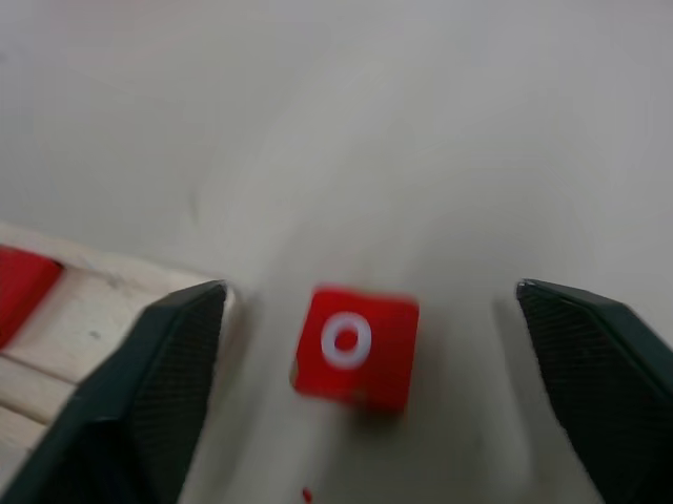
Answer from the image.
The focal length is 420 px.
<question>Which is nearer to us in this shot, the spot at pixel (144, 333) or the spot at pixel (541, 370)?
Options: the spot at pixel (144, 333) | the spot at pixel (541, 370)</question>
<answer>the spot at pixel (144, 333)</answer>
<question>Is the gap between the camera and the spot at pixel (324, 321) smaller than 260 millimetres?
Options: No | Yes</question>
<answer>Yes</answer>
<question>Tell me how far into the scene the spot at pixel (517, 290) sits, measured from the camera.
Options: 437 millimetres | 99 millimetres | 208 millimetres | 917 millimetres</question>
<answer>99 millimetres</answer>
